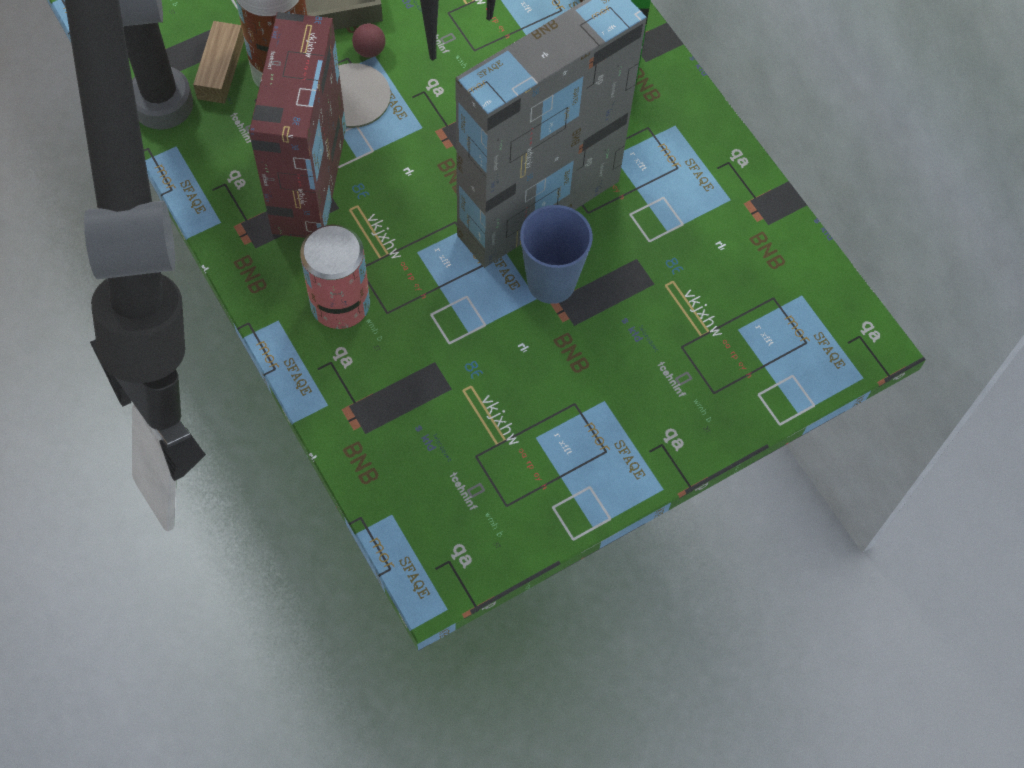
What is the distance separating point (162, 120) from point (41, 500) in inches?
39.19

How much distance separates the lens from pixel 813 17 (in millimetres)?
1900

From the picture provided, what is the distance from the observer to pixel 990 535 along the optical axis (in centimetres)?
256.8

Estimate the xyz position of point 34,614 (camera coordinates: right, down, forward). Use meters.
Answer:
(-0.771, 0.372, 2.466)

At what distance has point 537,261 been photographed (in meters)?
1.62

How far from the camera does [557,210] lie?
1.65 meters

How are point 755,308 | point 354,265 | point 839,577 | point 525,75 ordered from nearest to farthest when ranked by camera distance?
point 525,75 < point 354,265 < point 755,308 < point 839,577

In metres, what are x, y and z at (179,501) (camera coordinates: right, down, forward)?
(-0.556, 0.196, 2.554)

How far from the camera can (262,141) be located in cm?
156.7

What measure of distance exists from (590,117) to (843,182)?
55.4 centimetres

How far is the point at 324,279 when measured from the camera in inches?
62.40

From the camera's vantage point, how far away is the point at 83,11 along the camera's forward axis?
3.919 feet

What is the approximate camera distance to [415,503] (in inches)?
63.33

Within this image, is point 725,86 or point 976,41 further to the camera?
point 725,86

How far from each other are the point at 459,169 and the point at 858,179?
0.63 m

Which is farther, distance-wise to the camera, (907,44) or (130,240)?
(907,44)

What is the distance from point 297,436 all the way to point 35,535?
1.05 metres

